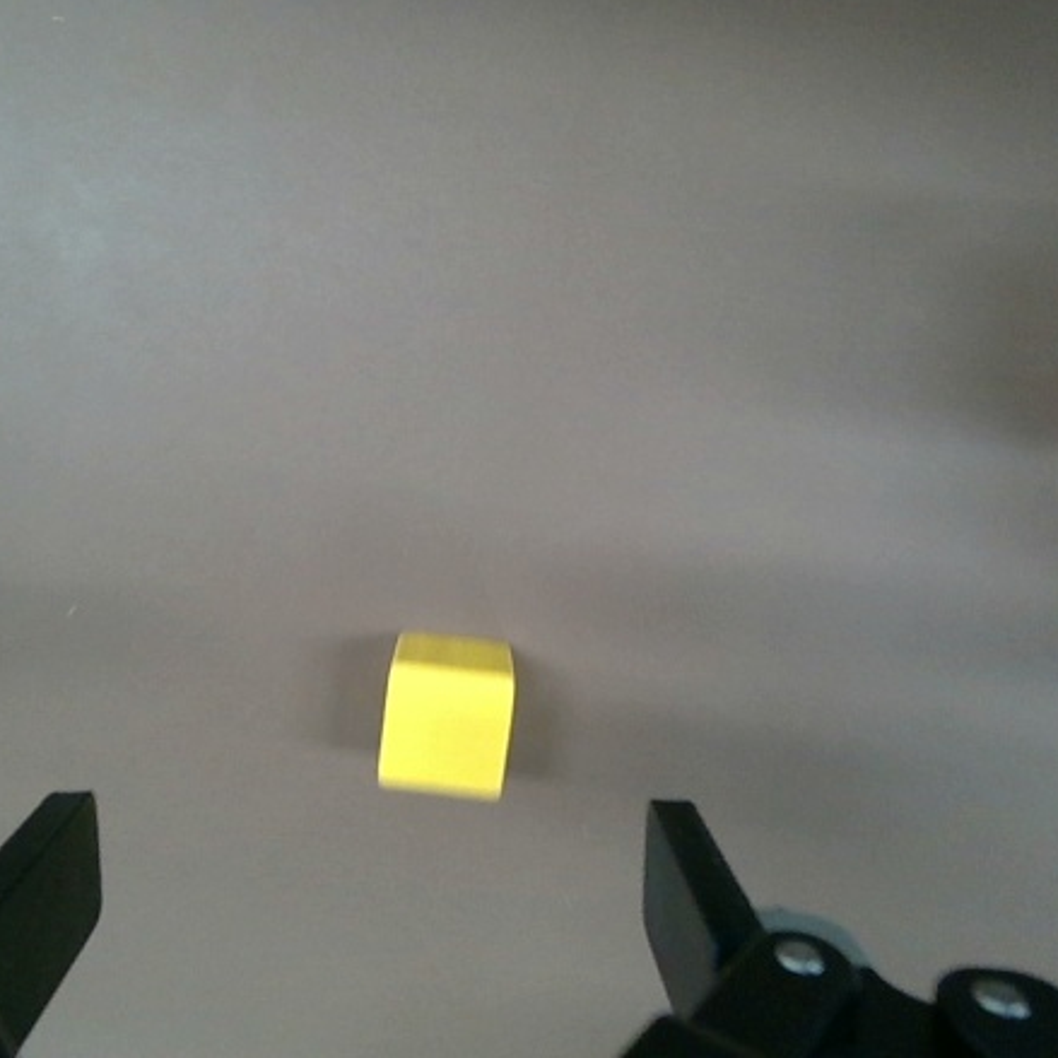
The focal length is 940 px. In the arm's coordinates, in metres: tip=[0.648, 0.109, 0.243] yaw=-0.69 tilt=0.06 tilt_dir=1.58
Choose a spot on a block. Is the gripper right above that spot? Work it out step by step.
Block: at (449, 702)
Going straight down, the gripper lands at: (434, 579)
Offset right in the image ~ 0.007 m
Offset up in the image ~ -0.041 m
Image right, in the arm's axes = (cos(yaw), sin(yaw)) = (cos(-0.69), sin(-0.69)) = (0.771, -0.637)
Image up, in the arm's axes = (-sin(yaw), cos(yaw)) = (0.637, 0.771)
Move = offset right * image right + offset up * image up = 0.007 * (0.771, -0.637) + (-0.041) * (0.637, 0.771) = (-0.021, -0.036) m
Target = tip + move = (0.648, 0.109) + (-0.021, -0.036) = (0.627, 0.073) m
Length of the move = sqrt((-0.021)**2 + (-0.036)**2) = 0.042 m
Lined up (within 0.02 m)? 0.042 >= 0.02, so no
